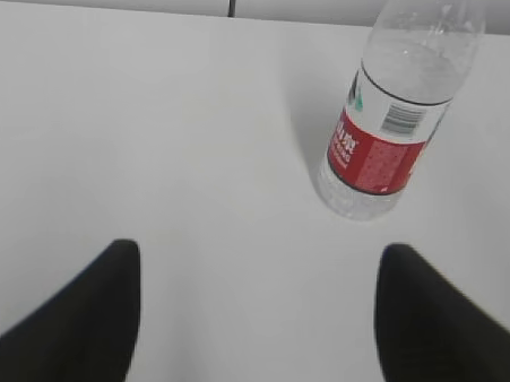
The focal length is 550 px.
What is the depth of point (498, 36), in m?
0.652
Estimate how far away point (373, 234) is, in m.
0.402
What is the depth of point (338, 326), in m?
0.343
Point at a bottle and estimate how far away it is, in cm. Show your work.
Position in the image: (418, 53)
Endpoints: (364, 49), (460, 85)
Size in pixels = sqrt((460 - 364)^2 + (85 - 49)^2) = 103 px
Physical size: about 6.0 cm
Distance from the camera = focal length * physical size / size in pixels = 550 * 6.0 / 103 = 32.0 cm
